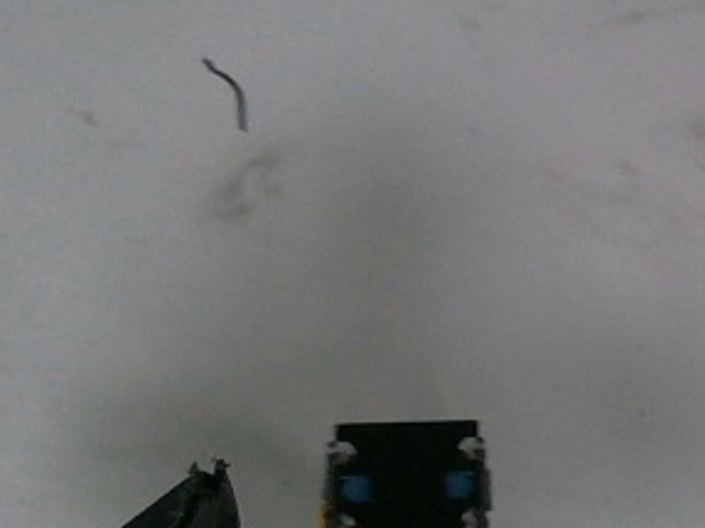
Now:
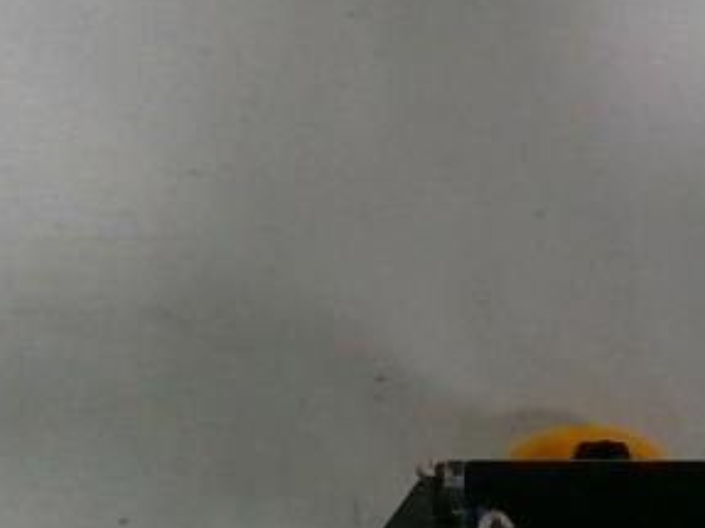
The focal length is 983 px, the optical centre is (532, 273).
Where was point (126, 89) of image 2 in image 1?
[152, 329]
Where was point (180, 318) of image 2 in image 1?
[174, 450]
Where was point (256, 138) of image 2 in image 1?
[222, 354]
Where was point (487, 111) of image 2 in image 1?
[351, 338]
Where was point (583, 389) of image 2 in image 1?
hidden
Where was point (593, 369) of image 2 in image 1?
hidden
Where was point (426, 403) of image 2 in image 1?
[310, 495]
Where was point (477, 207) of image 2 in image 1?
[344, 389]
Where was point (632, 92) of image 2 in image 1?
[432, 327]
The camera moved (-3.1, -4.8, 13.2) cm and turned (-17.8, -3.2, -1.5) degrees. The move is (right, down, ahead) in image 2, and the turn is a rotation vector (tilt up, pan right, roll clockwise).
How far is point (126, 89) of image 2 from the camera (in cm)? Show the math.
Match in image 1: (152, 329)
Lens distortion: small
Without the rotation = (152, 329) rotated by (17.8, 3.2, 1.5) degrees = (206, 10)
Parallax in x = 206 - 126 = 80 px
Pixels from centre = 206 - 532 = -326 px
Depth = (focal length × move right - pixels from centre × move ahead) / parallax = (983 × (-3.1) - (-326) × 13.2) / 80 = (-3047.3 - (-4303.2)) / 80 = 1255.9 / 80 = 15.7 cm
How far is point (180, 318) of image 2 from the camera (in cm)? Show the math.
Match in image 1: (174, 450)
Lens distortion: small
Without the rotation = (174, 450) rotated by (17.8, 3.2, 1.5) degrees = (237, 133)
Parallax in y = 133 - 318 = -185 px
Pixels from centre = 133 - 273 = -140 px
Depth = (focal length × move down - pixels from centre × move ahead) / parallax = (983 × (-4.8) - (-140) × 13.2) / (-185) = (-4718.4 - (-1848)) / (-185) = -2870.4 / (-185) = 15.5 cm
